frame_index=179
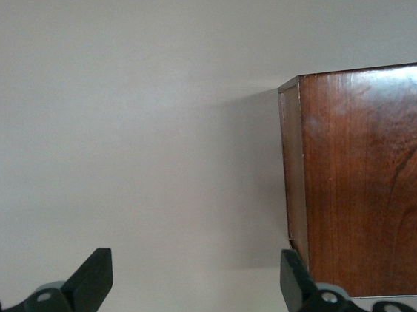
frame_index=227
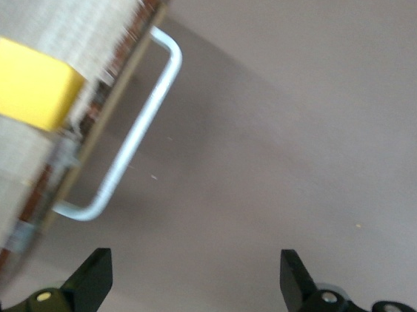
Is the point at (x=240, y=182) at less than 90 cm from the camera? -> Yes
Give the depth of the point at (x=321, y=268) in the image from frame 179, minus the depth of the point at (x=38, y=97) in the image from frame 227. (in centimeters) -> 24 cm
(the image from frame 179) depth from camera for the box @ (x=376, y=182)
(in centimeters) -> 40 cm
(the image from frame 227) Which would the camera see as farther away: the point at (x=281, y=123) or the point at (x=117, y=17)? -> The point at (x=281, y=123)
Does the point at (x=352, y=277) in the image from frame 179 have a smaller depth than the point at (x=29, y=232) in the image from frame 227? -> No
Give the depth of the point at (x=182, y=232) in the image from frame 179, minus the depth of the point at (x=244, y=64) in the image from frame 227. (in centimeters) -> 28 cm
